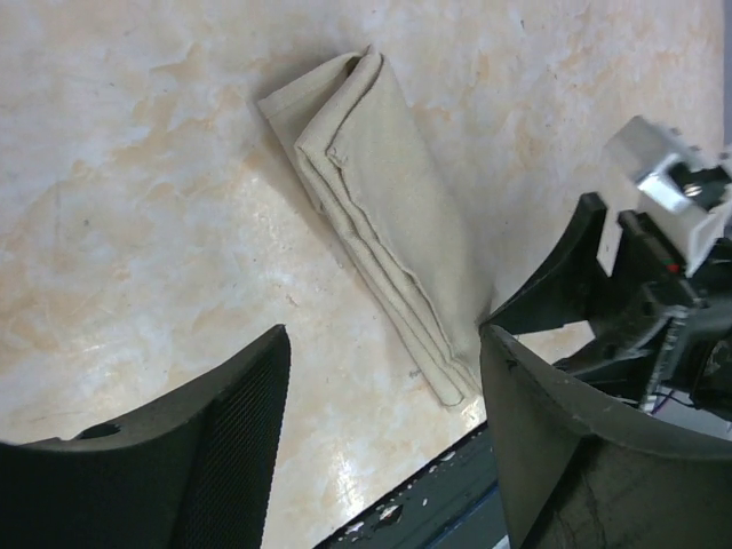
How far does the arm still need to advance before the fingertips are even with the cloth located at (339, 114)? Something like 6.1 in.
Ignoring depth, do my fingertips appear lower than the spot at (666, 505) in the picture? No.
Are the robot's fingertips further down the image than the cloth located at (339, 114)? Yes.
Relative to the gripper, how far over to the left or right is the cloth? My estimate is 1.0 in to the left.
